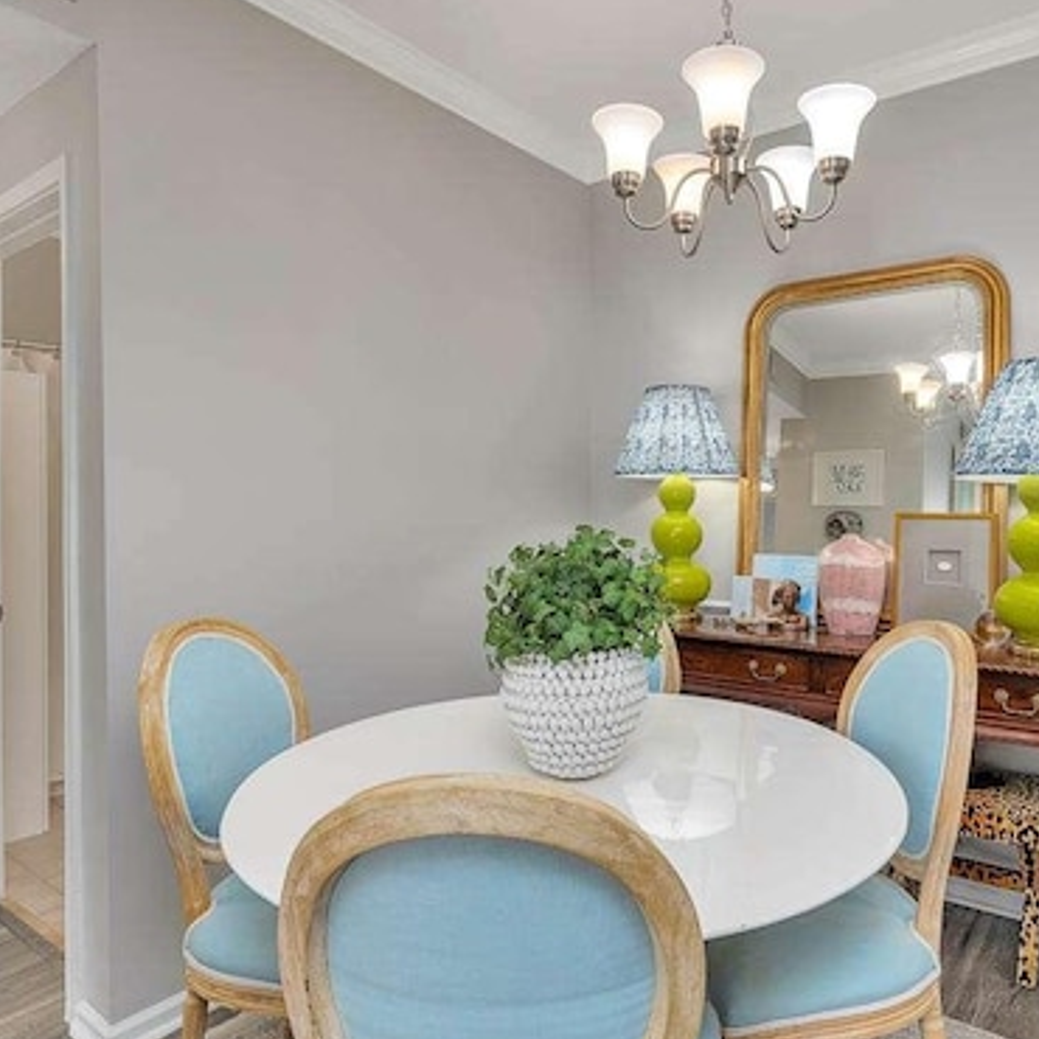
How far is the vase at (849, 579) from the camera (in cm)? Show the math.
Endpoints: (853, 534), (853, 638)
Actual span ≈ 32.0 cm
Span in the image = 638 - 534 = 104 px
Focal length ≈ 830 px
Distance = focal length · actual span / span in the image = 830 · 32.0 / 104 = 255.4 cm
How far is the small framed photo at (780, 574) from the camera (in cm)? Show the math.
Endpoints: (807, 554), (807, 622)
Actual span ≈ 21.9 cm
Span in the image = 622 - 554 = 68 px
Distance = focal length · actual span / span in the image = 830 · 21.9 / 68 = 267.3 cm
